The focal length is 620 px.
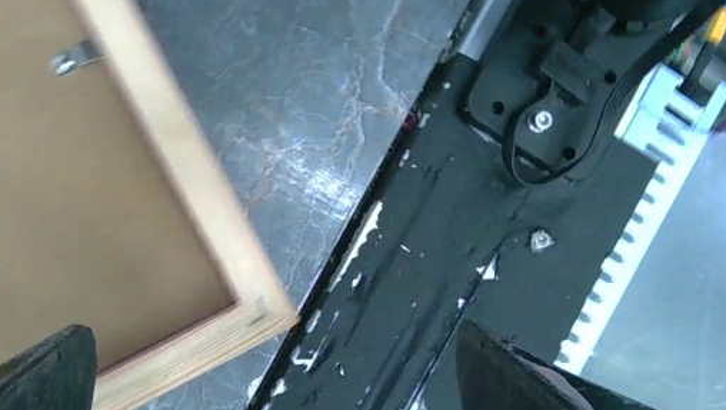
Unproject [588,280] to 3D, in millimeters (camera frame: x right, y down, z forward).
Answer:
(104, 36, 304)

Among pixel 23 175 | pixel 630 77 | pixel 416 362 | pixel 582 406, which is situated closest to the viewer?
pixel 582 406

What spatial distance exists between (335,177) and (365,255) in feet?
0.122

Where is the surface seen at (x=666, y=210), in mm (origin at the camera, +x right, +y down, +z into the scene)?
(144, 4, 318)

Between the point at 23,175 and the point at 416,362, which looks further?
the point at 416,362

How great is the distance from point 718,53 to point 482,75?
0.125 metres

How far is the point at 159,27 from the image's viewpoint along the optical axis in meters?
0.262

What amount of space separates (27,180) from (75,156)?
2.2cm

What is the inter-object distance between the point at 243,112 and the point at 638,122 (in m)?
0.187

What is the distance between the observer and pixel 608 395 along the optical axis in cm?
10.1

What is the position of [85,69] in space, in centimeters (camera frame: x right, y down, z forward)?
(-11.6, -5.7, 25.1)

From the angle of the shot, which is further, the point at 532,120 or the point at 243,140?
the point at 532,120

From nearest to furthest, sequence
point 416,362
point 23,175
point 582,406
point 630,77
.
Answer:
point 582,406 < point 23,175 < point 416,362 < point 630,77

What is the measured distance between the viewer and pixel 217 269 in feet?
0.843

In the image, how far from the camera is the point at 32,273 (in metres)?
0.242

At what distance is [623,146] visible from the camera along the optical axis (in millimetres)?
310

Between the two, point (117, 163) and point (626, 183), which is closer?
point (117, 163)

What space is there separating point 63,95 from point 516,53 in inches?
7.80

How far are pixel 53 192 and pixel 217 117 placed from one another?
7.6 centimetres

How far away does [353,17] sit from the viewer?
284mm

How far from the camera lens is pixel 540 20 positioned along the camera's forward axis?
0.976 feet

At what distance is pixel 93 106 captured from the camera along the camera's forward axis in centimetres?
25.1

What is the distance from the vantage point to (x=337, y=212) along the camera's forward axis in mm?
279
